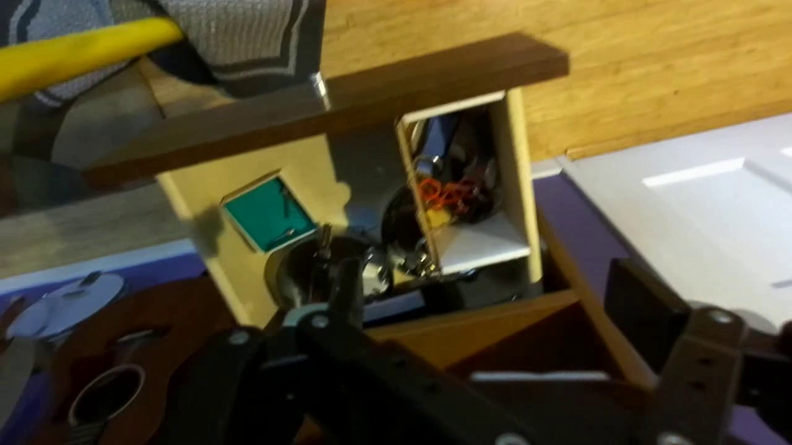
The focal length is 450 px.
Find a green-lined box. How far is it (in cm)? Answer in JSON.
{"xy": [269, 214], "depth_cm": 46.0}
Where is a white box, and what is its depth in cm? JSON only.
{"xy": [486, 244], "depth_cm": 40.4}
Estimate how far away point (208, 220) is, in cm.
41.4
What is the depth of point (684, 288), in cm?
87.2
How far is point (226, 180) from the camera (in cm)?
44.7
